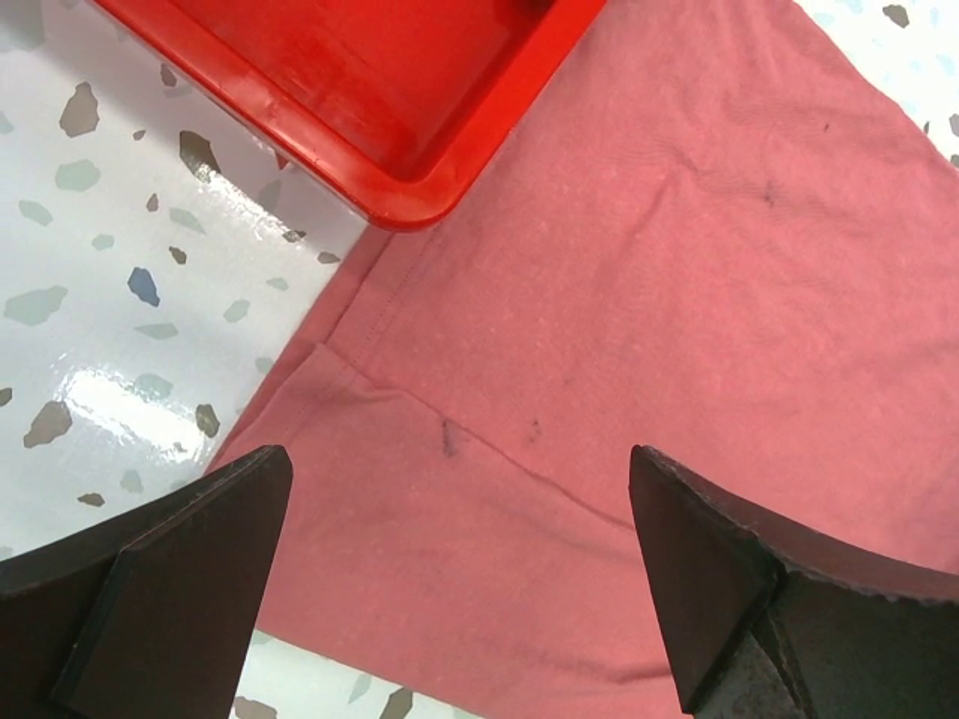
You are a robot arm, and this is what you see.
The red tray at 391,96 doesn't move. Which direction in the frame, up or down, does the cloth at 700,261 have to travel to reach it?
up
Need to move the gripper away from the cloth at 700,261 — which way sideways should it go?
left
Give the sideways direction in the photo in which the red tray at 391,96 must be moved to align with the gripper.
right
